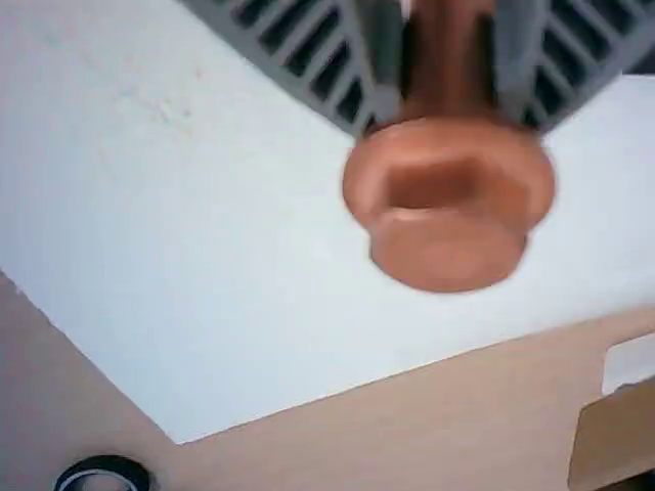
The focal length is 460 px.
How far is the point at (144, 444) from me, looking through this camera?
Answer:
about 231 millimetres
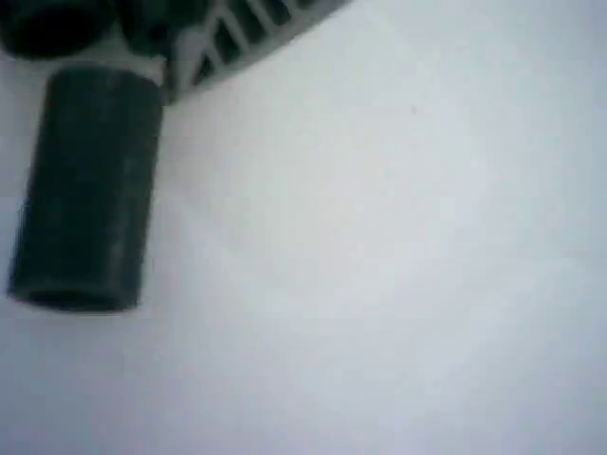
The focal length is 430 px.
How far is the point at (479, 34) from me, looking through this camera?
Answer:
about 164 millimetres
